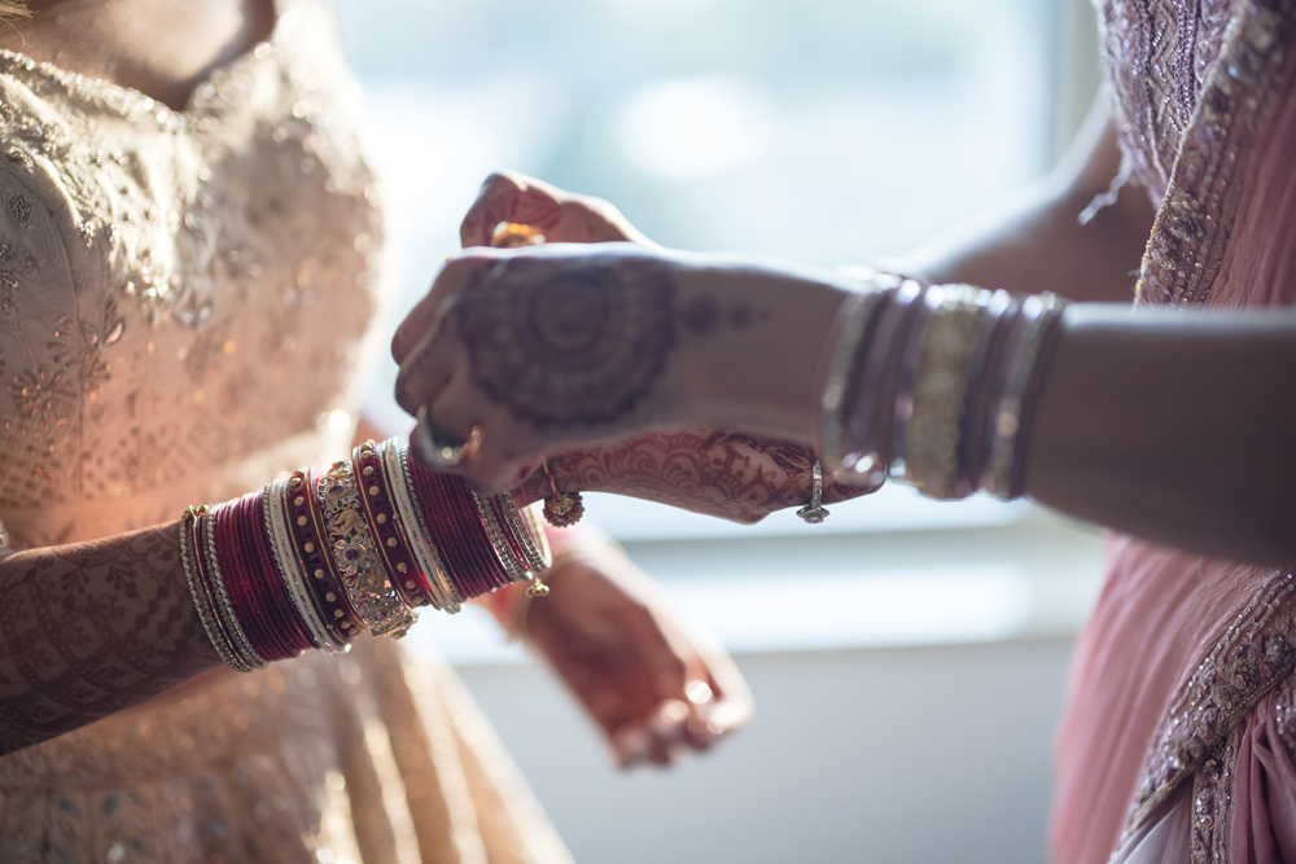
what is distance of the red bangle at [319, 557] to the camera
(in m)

0.436 m.

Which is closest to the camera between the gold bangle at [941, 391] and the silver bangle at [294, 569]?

The gold bangle.

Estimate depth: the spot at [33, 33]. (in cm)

47.9 cm.

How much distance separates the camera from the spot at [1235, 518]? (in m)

0.329 m.

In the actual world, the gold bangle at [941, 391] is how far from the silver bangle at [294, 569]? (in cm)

24.1 cm.

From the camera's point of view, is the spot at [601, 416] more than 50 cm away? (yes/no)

No.

